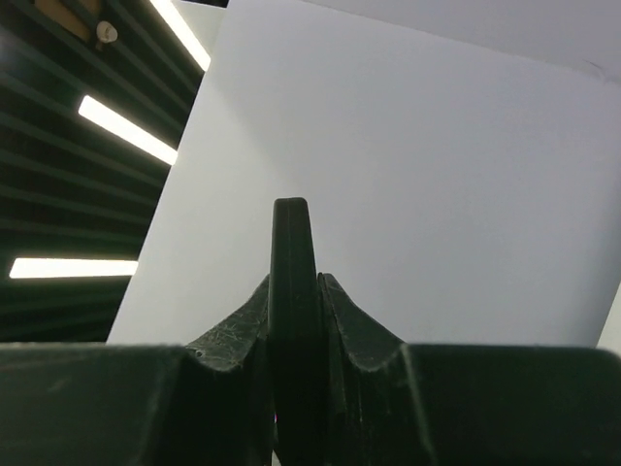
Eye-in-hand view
<question>Range to the case at <293, 233> in centimetres? A rough figure will do. Answer in JSON.</question>
<answer>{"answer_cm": 12}</answer>
<question>Quick check: how far is the case at <293, 233> from the spot at pixel <599, 320> in centimetres? A rough figure will do. Answer in JSON.</question>
<answer>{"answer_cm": 85}</answer>
<question>Estimate how far from the lens the spot at pixel <569, 59> is. Give it in centimetres. A rough figure will do. Answer in JSON.</question>
<answer>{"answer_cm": 74}</answer>
<question>Quick one: depth of the spot at pixel <599, 320> in centimetres? A rough figure will do. Answer in JSON.</question>
<answer>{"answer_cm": 73}</answer>
